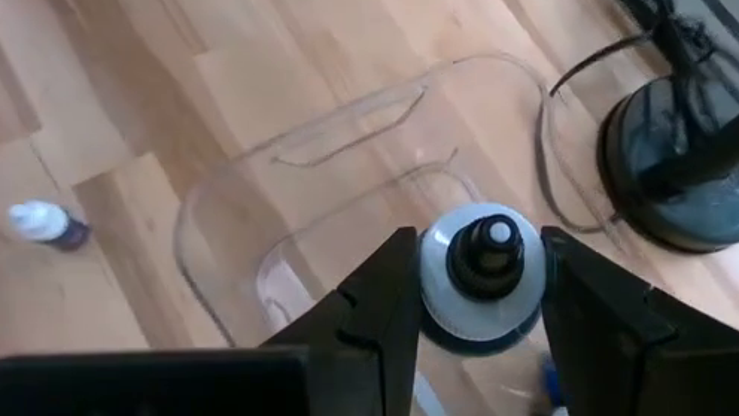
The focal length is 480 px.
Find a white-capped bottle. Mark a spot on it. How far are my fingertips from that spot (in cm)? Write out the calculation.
Where the fingertips would meet: at (483, 245), depth ≈ 10.9 cm
White-capped bottle: at (43, 222), depth ≈ 21.9 cm
Forward = object depth - fingertip depth = 21.9 - 10.9 = 11.0 cm
Right of the fingertips ≈ -19.1 cm
Down from the fingertips ≈ 0.9 cm
Distance = √(forward² + right² + down²) = √(11.0² + (-19.1)² + 0.9²) = 22.1 cm
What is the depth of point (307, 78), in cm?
31.6
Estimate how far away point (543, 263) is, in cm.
9.5
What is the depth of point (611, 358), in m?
0.068
